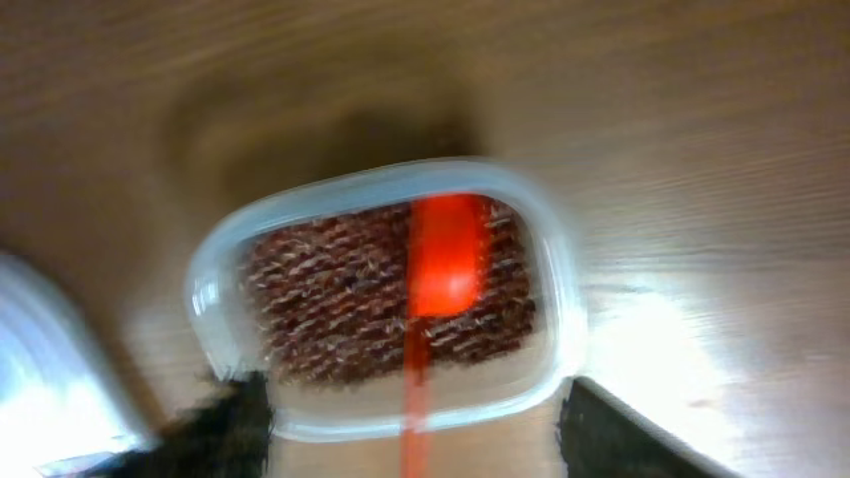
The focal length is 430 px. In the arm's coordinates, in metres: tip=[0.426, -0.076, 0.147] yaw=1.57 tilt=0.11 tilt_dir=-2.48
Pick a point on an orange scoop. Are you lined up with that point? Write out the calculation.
Orange scoop: pixel (446, 258)
Spot straight below the gripper: (438, 241)
Error right in the picture ≈ 0.004 m
Error up in the picture ≈ -0.008 m
Picture right, in the arm's axes = (cos(yaw), sin(yaw)) = (cos(1.57), sin(1.57)) = (0.001, 1.000)
Picture up, in the arm's axes = (-sin(yaw), cos(yaw)) = (-1.000, 0.001)
Move = error right × picture right + error up × picture up = 0.004 × (0.001, 1.000) + (-0.008) × (-1.000, 0.001) = (0.008, 0.004) m
Goal = tip + move = (0.426, -0.076) + (0.008, 0.004) = (0.434, -0.072) m
Length of the move = √(0.008² + 0.004²) = 0.009 m
Lined up (within 0.02 m)? 0.009 < 0.02, so yes
